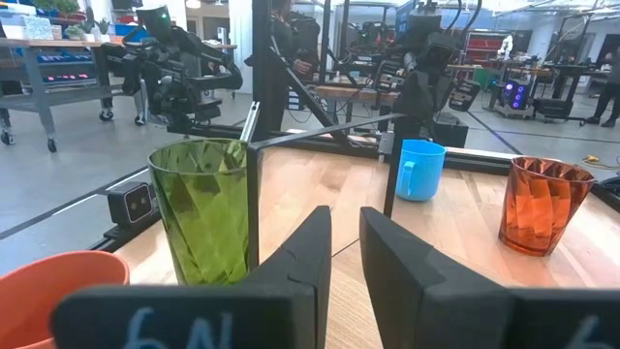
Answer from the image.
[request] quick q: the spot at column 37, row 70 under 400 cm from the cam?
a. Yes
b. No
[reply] a
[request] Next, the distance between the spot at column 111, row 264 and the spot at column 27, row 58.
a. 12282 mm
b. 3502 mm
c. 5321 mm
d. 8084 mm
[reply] b
